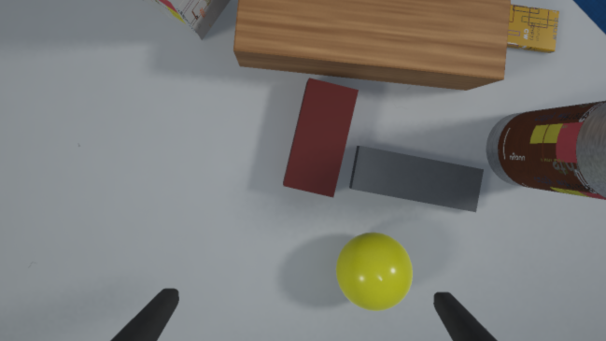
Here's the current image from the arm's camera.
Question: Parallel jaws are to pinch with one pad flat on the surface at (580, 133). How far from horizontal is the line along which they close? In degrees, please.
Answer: 1

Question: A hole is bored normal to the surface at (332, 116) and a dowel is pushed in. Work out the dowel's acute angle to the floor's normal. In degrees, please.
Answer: 0

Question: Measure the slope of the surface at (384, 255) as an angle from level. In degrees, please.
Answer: 37

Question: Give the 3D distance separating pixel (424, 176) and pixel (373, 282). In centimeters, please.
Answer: 7.5

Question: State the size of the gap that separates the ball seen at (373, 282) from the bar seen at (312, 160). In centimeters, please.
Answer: 2.6

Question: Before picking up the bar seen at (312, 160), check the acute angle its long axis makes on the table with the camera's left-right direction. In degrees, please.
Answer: 77

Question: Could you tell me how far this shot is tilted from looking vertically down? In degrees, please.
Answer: 5

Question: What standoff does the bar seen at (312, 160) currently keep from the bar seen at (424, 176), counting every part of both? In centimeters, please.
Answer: 1.0

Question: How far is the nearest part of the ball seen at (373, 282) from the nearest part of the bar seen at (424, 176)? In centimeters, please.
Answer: 2.3

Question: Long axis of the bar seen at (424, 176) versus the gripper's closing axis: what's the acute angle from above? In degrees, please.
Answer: 10

